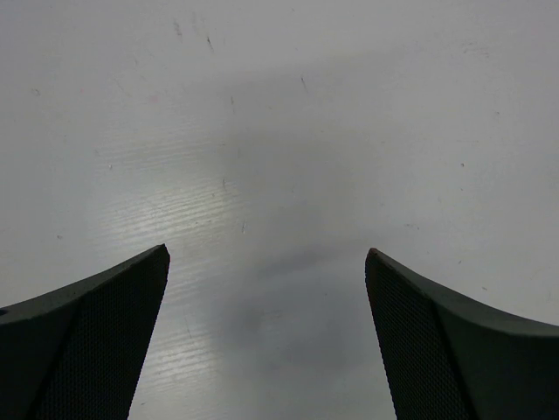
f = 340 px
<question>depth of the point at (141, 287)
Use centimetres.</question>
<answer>12.0 cm.</answer>
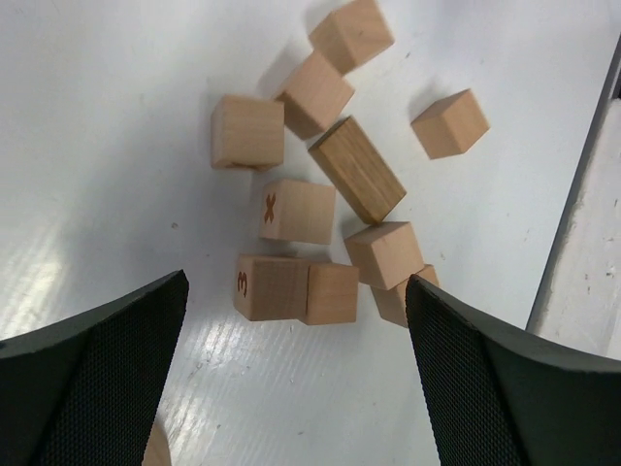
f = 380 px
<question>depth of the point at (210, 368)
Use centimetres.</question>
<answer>20.3 cm.</answer>
